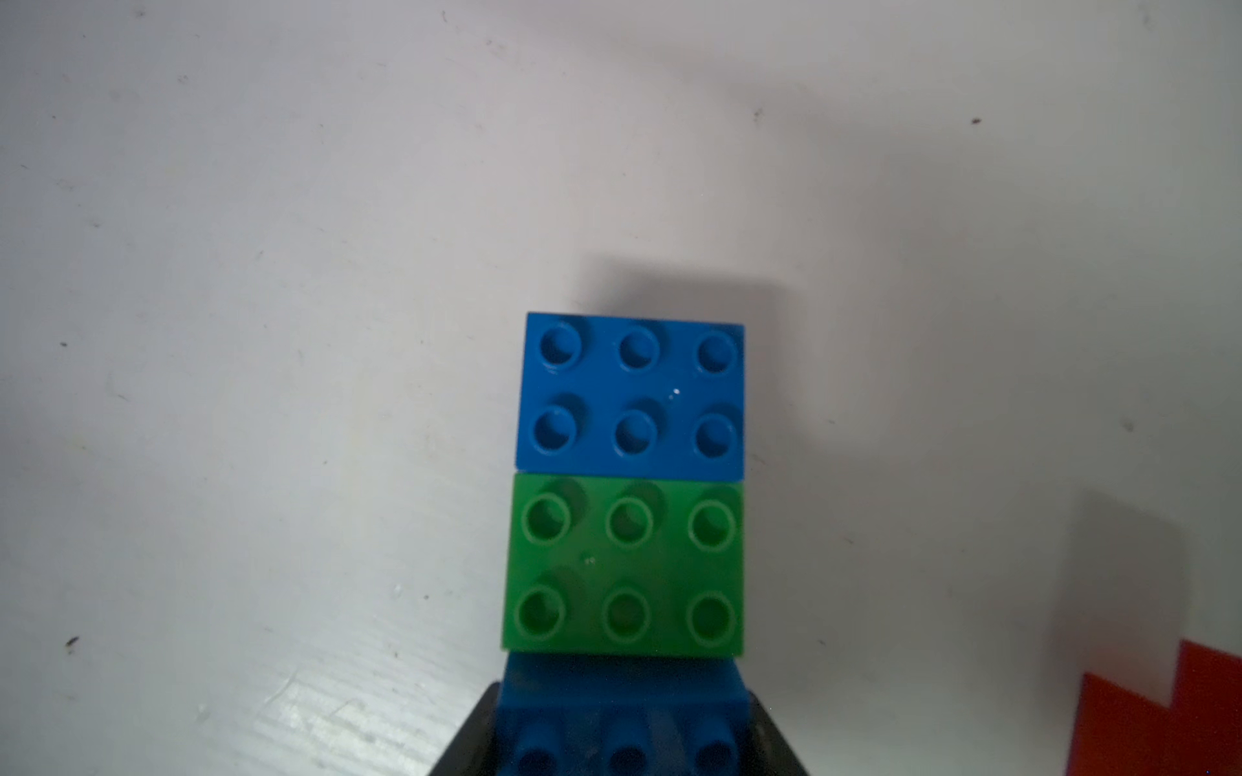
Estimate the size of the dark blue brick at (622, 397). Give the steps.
Real size ~ 4.5 cm
Edge pixels: (521, 392), (744, 404)
Size in pixels = sqrt((744 - 521)**2 + (404 - 392)**2) = 223 px
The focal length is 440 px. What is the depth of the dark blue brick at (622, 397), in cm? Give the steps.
Distance = focal length * real size / size in pixels = 440 * 4.5 / 223 = 8.9 cm
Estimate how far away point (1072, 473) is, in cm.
13.0
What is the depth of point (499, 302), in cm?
12.9
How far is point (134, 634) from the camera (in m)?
0.111
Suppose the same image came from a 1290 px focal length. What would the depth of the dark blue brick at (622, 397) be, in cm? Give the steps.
Distance = focal length * real size / size in pixels = 1290 * 4.5 / 223 = 26.0 cm
